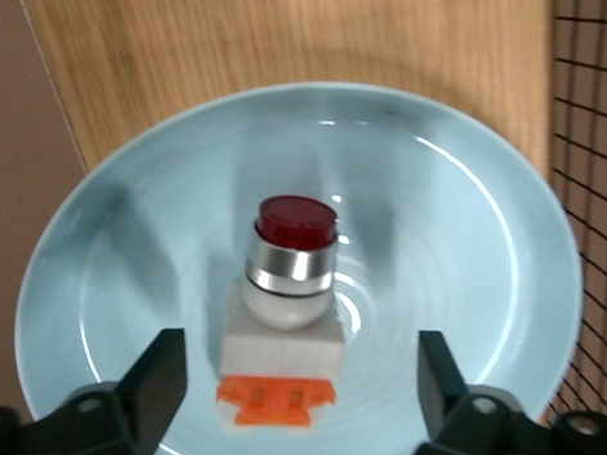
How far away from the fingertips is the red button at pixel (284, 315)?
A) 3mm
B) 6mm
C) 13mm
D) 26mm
D
